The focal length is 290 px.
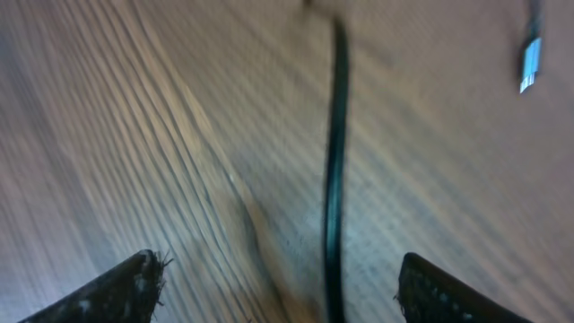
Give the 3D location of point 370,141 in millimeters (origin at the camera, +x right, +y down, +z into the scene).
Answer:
(50, -11, 169)

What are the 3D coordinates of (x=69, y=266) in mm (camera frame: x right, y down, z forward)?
(-105, 52, 140)

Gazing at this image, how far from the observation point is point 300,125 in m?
0.168

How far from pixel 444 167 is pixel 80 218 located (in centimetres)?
20.0

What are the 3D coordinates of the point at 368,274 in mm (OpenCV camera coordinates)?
(44, 59, 151)

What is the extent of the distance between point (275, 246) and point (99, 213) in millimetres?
92

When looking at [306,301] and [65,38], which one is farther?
[65,38]

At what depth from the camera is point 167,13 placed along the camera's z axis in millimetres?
178

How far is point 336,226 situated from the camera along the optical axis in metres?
0.156

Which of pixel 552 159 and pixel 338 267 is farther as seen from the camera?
pixel 552 159

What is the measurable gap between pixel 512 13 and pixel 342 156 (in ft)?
0.541

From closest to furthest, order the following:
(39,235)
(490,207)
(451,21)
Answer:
(39,235)
(490,207)
(451,21)

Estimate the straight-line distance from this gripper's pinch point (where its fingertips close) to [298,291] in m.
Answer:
0.061

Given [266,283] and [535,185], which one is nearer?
[266,283]

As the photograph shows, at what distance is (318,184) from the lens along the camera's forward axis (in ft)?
0.526

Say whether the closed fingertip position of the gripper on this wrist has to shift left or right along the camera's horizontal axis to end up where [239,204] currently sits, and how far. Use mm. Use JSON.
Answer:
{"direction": "left", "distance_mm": 24}

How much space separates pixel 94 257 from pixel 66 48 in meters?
0.120

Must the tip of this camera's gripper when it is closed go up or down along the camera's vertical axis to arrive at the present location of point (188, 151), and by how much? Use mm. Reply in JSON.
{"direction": "up", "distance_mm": 40}

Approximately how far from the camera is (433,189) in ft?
0.542

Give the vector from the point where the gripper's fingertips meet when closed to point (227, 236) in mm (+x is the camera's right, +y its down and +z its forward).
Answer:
(-29, 4, 55)

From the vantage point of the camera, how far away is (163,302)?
14.0 cm

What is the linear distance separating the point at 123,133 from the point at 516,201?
226 millimetres

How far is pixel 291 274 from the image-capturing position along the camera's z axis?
148 millimetres

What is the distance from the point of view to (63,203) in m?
0.147

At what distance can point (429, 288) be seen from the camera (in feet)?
0.239

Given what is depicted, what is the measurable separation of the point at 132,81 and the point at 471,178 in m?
0.204

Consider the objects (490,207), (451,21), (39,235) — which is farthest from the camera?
(451,21)
